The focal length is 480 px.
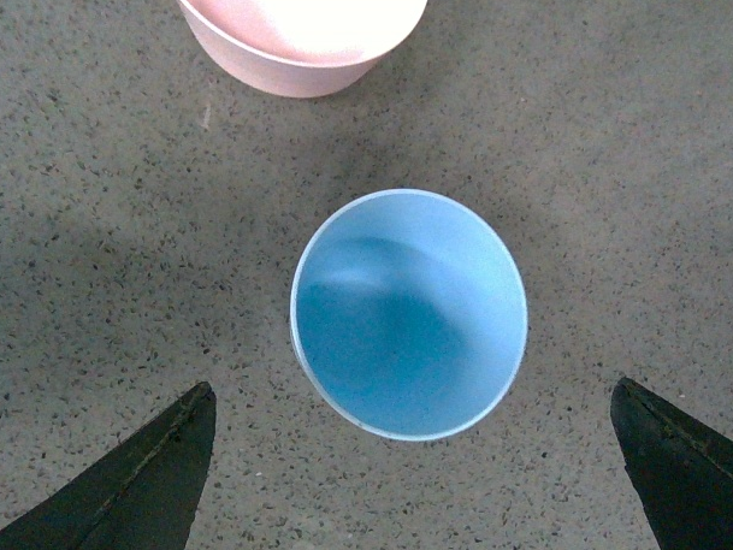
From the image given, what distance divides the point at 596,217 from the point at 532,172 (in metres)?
0.05

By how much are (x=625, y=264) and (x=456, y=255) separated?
0.15m

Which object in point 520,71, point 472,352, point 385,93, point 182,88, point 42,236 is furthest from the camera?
point 520,71

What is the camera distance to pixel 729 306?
0.29 m

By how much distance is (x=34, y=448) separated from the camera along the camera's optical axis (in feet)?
0.57

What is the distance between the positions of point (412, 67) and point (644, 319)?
19.0cm

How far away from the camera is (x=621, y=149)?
288mm

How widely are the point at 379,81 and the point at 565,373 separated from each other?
0.18 m

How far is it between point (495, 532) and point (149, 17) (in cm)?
28.6

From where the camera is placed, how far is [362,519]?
202 mm

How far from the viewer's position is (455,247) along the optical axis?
16.6cm

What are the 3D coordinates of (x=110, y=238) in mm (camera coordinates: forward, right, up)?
(198, -105, 15)

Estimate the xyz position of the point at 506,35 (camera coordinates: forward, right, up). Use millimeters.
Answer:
(280, 82, 140)

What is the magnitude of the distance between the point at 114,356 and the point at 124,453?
0.13m

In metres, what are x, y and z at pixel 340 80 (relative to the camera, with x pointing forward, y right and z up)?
(0.213, -0.012, 0.086)

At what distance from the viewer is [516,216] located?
0.841ft

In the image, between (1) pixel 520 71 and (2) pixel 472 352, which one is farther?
(1) pixel 520 71

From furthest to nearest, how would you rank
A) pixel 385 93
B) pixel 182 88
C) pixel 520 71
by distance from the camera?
pixel 520 71 > pixel 385 93 > pixel 182 88

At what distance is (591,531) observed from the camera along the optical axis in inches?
9.07

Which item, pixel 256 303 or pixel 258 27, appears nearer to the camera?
pixel 256 303

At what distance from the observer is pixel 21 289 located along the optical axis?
18.5cm

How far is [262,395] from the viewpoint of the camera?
20.1 centimetres

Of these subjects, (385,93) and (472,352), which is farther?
(385,93)
